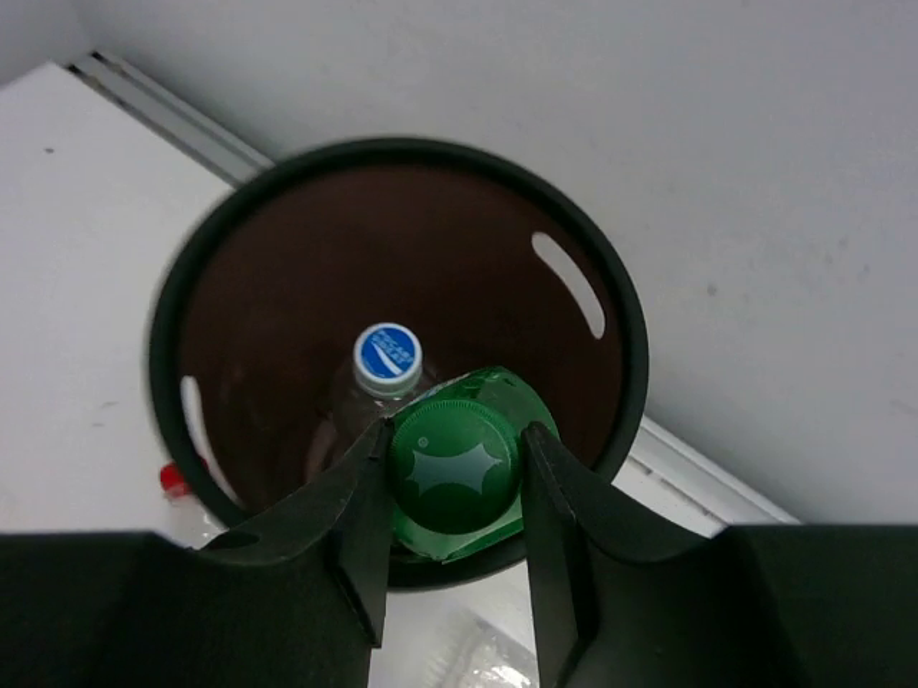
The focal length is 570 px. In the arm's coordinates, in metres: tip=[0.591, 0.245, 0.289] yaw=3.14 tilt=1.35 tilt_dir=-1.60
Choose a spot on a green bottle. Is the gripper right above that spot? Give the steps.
Green bottle: pixel (453, 466)
Going straight down, the gripper lands at: (458, 432)
Error right in the picture ≈ -0.003 m
Error up in the picture ≈ -0.015 m
Picture right, in the arm's axes = (cos(yaw), sin(yaw)) = (cos(3.14), sin(3.14)) = (-1.000, 0.002)
Picture up, in the arm's axes = (-sin(yaw), cos(yaw)) = (-0.002, -1.000)
Move = error right × picture right + error up × picture up = -0.003 × (-1.000, 0.002) + (-0.015) × (-0.002, -1.000) = (0.003, 0.015) m
Goal = tip + move = (0.591, 0.245) + (0.003, 0.015) = (0.594, 0.260) m
Length of the move = √(0.003² + 0.015²) = 0.015 m
Lined up (within 0.02 m)? 0.015 < 0.02, so yes
